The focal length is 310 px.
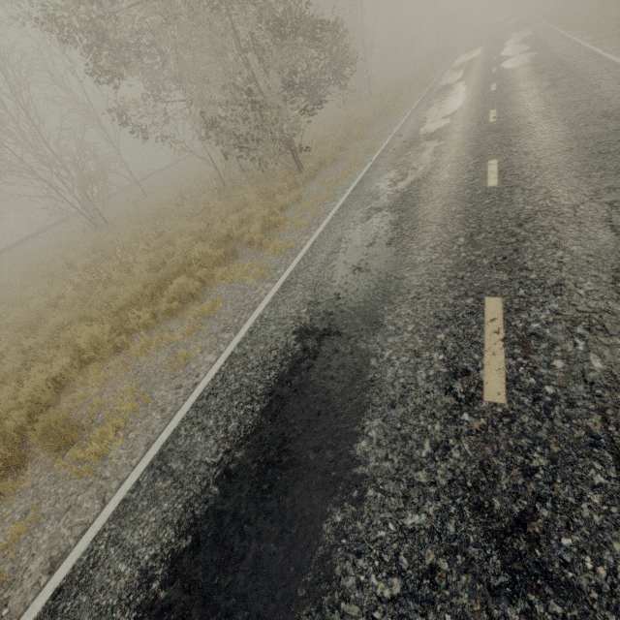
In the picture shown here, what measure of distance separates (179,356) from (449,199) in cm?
594

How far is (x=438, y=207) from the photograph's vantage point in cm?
610

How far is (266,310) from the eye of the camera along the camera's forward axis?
17.9 feet

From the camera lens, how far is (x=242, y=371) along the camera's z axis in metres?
4.36

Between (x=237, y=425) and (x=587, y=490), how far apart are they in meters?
3.11

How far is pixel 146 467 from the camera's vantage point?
365cm

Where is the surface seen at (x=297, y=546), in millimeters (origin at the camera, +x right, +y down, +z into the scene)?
(-94, 1847, 2418)

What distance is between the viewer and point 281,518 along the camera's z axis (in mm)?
2623

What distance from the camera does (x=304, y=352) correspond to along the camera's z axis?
165 inches

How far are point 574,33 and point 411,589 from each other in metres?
28.7

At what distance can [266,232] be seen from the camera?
29.9 ft

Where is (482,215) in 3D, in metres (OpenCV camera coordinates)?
(2.96, -1.62, 5.30)

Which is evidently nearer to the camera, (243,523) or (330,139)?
(243,523)

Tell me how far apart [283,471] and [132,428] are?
2.79 meters

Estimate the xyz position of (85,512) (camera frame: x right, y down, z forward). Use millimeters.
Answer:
(-2617, 2368, 3617)

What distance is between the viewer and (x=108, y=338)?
19.9 ft

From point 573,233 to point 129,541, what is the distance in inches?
249

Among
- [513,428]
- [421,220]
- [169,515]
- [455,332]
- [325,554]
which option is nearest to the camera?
[325,554]

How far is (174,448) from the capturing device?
371cm

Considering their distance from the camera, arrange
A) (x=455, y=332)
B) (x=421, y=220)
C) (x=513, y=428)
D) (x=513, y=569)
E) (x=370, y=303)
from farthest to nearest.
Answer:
(x=421, y=220)
(x=370, y=303)
(x=455, y=332)
(x=513, y=428)
(x=513, y=569)

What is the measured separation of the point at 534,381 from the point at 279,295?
3982 millimetres

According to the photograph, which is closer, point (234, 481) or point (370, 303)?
point (234, 481)
